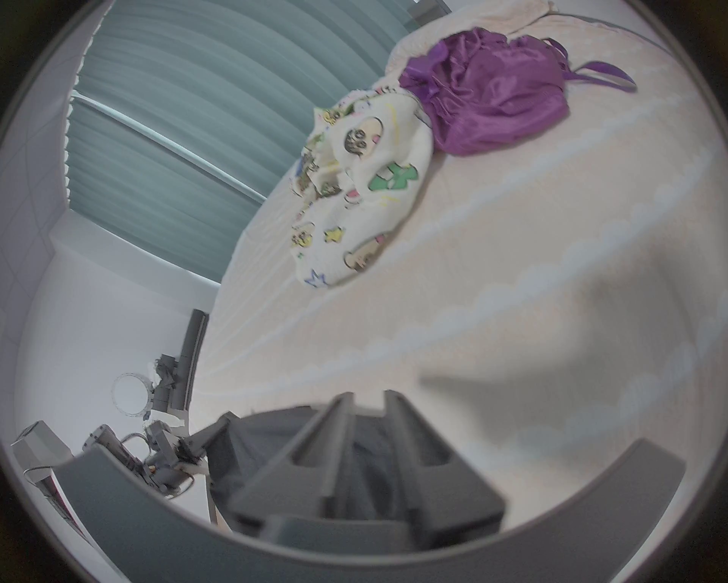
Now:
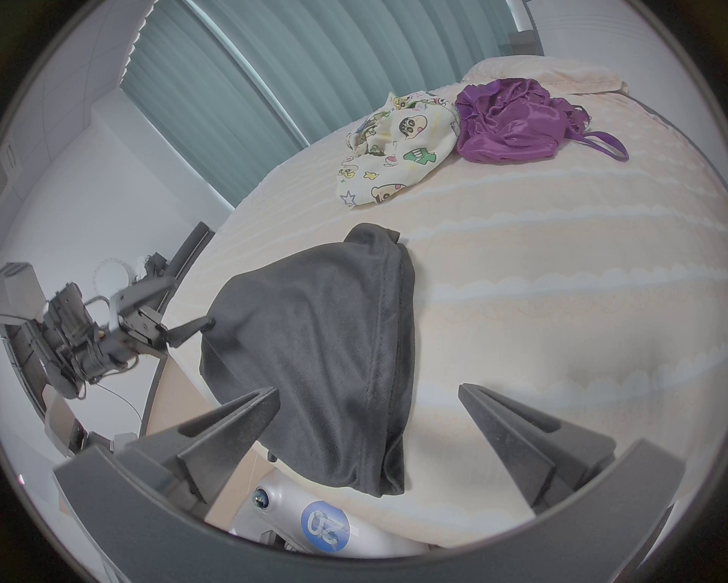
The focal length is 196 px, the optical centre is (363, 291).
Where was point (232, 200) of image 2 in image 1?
[217, 278]
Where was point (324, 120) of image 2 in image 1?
[269, 169]
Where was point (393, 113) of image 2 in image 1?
[328, 132]
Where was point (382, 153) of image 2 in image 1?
[338, 189]
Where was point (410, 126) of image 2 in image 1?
[360, 140]
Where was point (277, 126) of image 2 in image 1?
[229, 192]
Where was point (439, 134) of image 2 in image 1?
[405, 134]
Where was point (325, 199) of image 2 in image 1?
[293, 272]
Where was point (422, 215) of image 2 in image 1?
[442, 282]
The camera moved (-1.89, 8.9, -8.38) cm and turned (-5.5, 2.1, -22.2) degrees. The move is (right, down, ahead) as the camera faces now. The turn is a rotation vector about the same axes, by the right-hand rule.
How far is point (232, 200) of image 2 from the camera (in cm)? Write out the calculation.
Same point in image 1: (217, 278)
Lens distortion: too large to triangulate
Depth by eye ≈ 219.1 cm
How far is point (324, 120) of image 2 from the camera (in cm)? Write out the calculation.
Same point in image 1: (269, 169)
Lens distortion: too large to triangulate
Depth by eye ≈ 124.1 cm
